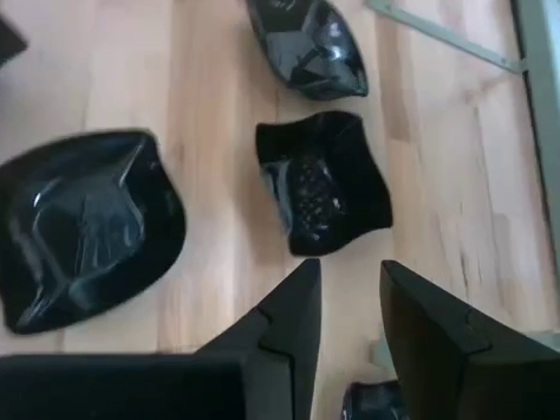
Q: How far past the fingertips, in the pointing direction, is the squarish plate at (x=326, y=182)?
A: approx. 16.0 cm
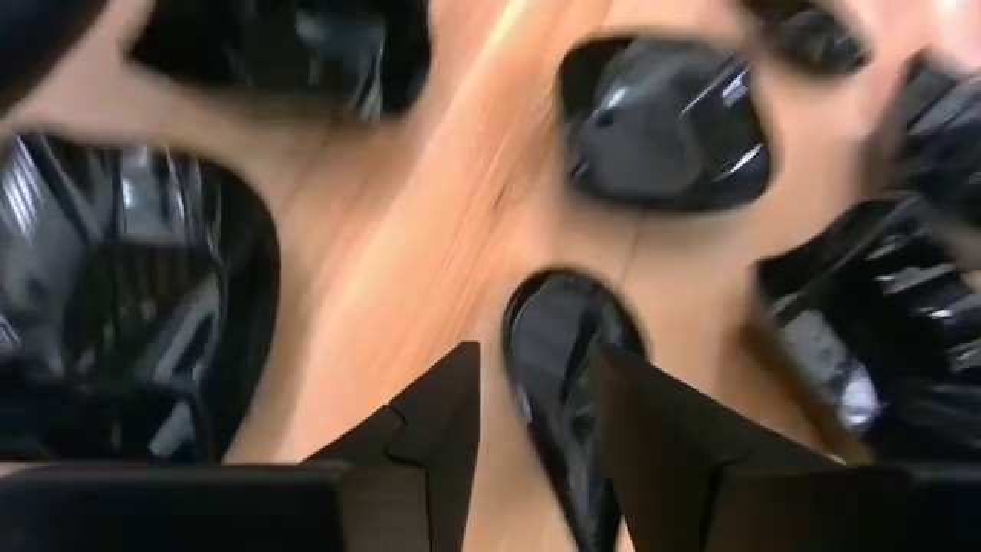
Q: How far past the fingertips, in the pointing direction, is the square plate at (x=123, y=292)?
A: approx. 1.9 cm
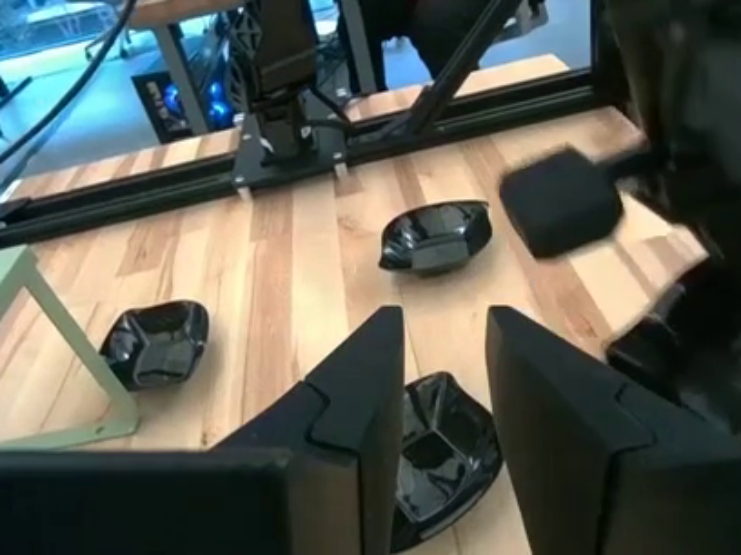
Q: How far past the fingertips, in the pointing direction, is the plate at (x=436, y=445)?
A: approx. 17.0 cm
